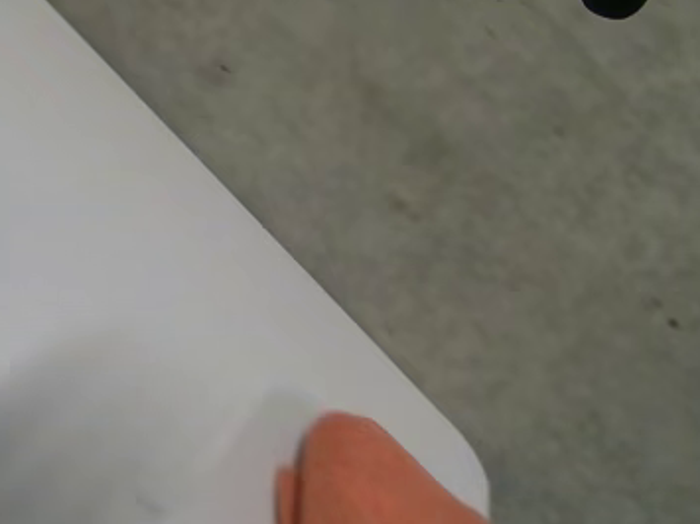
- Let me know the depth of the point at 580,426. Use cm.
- 73.4 centimetres
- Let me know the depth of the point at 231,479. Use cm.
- 42.9 centimetres
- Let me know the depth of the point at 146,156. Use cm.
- 63.6 centimetres
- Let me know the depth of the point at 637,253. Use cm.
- 68.3 centimetres
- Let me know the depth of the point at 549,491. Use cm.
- 75.9 centimetres
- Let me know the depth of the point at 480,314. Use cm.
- 72.2 centimetres
